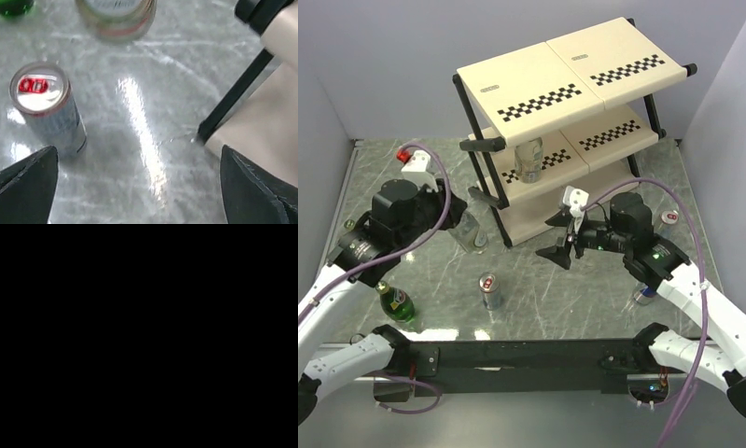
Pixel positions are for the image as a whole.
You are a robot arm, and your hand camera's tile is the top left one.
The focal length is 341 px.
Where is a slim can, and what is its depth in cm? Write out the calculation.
Pixel: (47, 108)
Endpoints: (24, 118), (75, 102)
Size in pixels = √((75 − 24)² + (118 − 102)²) = 53 px
Physical size ≈ 4.7 cm
Depth = focal length × physical size / size in pixels = 341 × 4.7 / 53 = 30.2 cm
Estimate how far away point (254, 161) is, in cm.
38.8
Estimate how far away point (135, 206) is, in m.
0.387
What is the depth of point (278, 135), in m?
0.404
